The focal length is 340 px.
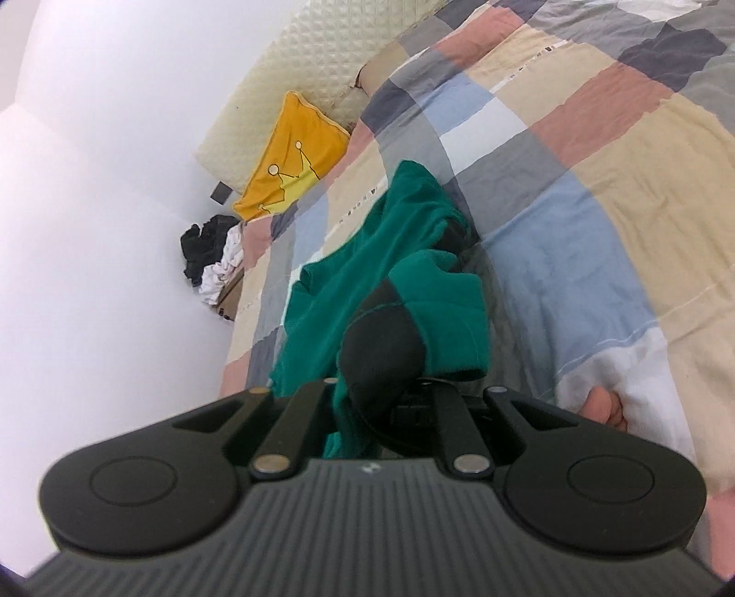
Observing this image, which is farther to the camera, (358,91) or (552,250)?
(358,91)

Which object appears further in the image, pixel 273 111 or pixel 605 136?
pixel 273 111

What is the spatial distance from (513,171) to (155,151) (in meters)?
1.685

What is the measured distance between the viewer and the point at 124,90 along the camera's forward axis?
108.9 cm

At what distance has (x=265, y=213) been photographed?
1333mm

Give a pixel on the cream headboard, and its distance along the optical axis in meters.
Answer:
(322, 55), 1.065 meters

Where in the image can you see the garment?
(414, 294)

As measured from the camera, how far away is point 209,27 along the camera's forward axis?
0.973 m

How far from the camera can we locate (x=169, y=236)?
1579 mm

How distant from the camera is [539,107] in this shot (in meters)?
0.500

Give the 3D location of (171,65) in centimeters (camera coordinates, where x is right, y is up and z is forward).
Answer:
(-90.2, 96.5, 106.8)

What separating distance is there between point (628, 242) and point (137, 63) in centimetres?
181.4

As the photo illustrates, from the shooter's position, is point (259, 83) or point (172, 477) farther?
point (259, 83)

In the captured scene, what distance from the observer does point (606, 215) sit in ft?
1.018

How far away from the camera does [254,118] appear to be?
1242 millimetres

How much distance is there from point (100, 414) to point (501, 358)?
4.872 feet

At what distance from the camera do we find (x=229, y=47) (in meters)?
1.055

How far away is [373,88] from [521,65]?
58.4cm

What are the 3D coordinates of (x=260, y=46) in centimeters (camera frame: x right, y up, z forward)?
(-46.2, 95.7, 106.5)
